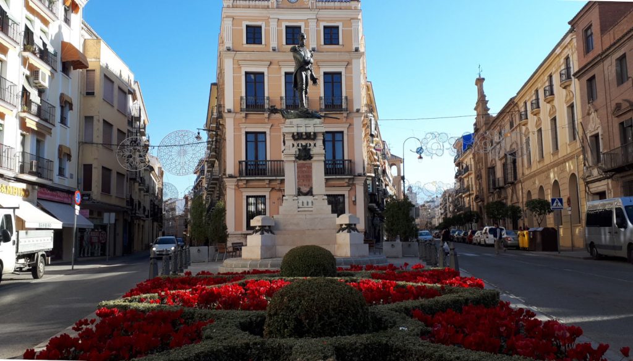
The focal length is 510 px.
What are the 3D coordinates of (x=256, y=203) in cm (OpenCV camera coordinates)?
(-394, 152, 3362)

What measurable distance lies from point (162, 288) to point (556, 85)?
113 feet

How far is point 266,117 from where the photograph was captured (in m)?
34.3

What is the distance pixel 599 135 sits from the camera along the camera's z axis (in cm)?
2938

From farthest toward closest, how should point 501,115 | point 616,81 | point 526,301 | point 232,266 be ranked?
point 501,115
point 616,81
point 232,266
point 526,301

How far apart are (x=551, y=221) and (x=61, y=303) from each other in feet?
118

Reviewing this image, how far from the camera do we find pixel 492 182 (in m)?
58.2

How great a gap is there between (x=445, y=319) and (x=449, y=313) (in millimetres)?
157

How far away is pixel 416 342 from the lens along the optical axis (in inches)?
171

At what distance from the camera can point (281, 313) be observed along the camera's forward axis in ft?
15.5

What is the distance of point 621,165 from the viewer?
2594 cm

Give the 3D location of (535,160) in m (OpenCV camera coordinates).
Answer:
(18.09, -1.66, 42.56)

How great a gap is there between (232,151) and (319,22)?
35.1ft

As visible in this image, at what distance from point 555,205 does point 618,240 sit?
256 inches

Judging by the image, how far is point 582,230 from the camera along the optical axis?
3284 cm

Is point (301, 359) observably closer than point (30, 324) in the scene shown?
Yes

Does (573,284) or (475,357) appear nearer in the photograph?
(475,357)

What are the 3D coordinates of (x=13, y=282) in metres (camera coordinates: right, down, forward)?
(-9.75, 3.27, 16.53)

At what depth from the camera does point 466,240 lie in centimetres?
5406

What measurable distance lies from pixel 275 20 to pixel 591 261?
2398 centimetres

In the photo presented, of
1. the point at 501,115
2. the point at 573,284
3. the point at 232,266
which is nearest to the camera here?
the point at 573,284

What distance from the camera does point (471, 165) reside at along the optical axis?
76.2m

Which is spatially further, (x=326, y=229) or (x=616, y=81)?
(x=616, y=81)
